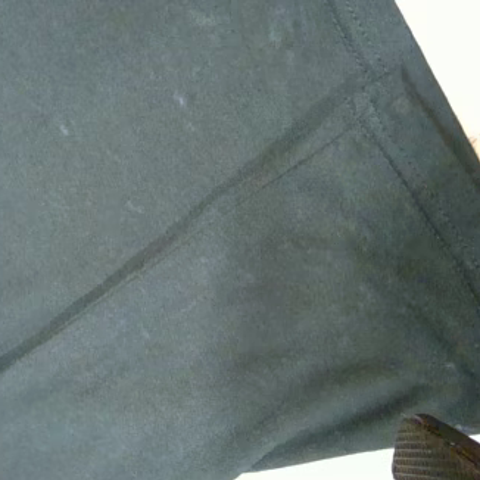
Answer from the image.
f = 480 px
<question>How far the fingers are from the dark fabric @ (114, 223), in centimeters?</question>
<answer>14.4 cm.</answer>
